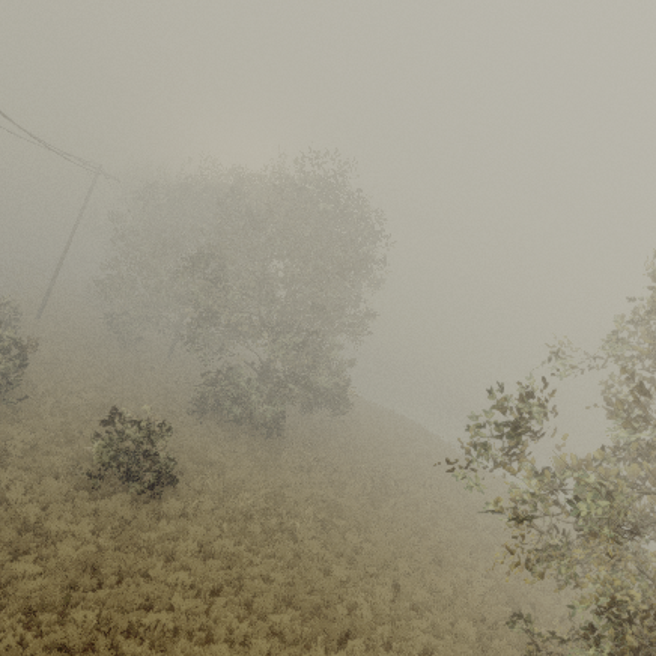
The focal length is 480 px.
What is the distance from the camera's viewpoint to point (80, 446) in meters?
18.1

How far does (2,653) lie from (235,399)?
16.3m

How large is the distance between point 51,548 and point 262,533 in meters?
5.83

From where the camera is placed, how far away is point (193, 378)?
113 ft

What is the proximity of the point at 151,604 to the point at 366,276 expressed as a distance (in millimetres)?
18870

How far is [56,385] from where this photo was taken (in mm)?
23314

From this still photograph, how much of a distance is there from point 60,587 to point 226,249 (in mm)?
18063

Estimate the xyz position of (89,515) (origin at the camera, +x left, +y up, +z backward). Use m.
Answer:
(6.90, -5.53, -13.99)

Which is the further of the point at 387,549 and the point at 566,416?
the point at 566,416

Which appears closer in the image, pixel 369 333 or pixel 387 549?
pixel 387 549

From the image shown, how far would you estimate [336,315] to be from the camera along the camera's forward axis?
30.3 meters

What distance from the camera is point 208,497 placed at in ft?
53.5

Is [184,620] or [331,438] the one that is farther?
[331,438]

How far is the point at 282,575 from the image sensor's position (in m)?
13.3

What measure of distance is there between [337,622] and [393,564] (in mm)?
4439

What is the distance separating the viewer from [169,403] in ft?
86.5

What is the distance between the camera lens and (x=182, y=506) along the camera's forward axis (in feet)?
50.3

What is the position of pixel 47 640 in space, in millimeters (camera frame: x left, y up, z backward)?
(5361, -6021, -8971)

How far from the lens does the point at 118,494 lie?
15.1 metres

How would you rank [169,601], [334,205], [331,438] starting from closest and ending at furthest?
1. [169,601]
2. [334,205]
3. [331,438]

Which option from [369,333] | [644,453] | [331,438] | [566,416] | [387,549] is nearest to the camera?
[644,453]

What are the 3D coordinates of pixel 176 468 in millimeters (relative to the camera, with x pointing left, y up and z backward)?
(5761, -5510, -18466)

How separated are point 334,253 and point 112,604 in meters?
19.4
